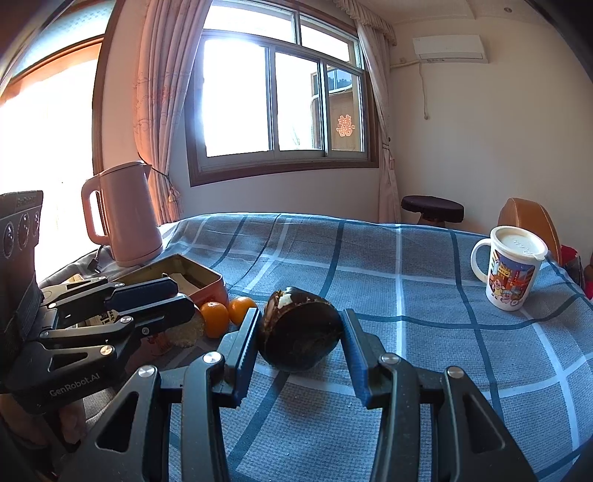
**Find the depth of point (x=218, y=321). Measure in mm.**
222 mm.

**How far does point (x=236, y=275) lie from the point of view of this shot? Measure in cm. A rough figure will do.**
36 cm.

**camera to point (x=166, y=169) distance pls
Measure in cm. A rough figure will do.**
92 cm.

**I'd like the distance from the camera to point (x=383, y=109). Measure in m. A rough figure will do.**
1.81 m.

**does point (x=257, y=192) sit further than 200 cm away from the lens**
No.

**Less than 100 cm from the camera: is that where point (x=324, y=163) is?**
No.

